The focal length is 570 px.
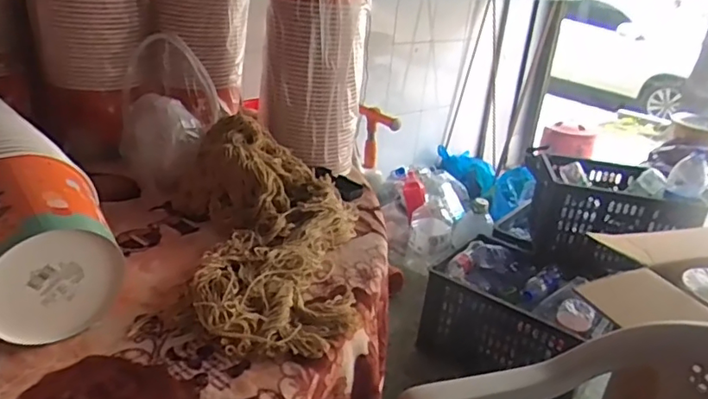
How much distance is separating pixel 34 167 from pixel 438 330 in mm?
1386

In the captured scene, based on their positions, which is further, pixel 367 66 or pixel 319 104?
pixel 367 66

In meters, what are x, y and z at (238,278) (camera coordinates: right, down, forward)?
(-0.131, 0.089, 0.647)

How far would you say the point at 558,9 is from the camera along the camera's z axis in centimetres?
243.2

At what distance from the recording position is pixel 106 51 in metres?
0.908

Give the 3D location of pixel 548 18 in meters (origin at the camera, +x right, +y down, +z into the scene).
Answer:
(0.856, -0.796, 2.513)

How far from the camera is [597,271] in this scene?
5.673 ft

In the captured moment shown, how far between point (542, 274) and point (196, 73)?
1153 millimetres

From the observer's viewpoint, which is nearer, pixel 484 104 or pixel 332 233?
pixel 332 233

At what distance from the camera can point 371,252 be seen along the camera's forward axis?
31.25 inches

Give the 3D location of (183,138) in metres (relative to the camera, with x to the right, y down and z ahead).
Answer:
(-0.245, -0.088, 0.822)

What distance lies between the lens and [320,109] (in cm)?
94.3

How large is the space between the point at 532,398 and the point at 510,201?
1.613m

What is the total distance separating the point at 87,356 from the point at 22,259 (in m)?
0.114

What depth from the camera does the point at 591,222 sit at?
1.656 meters

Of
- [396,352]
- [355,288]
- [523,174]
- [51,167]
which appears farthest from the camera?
[523,174]

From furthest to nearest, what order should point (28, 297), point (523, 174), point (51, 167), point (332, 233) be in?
point (523, 174) > point (332, 233) > point (51, 167) > point (28, 297)

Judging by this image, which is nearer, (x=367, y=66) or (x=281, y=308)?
(x=281, y=308)

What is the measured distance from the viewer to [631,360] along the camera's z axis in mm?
782

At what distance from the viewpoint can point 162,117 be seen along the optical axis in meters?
0.836

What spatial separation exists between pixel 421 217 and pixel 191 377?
164.7cm

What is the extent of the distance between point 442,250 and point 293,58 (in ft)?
4.429

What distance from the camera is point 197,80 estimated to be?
0.965 meters
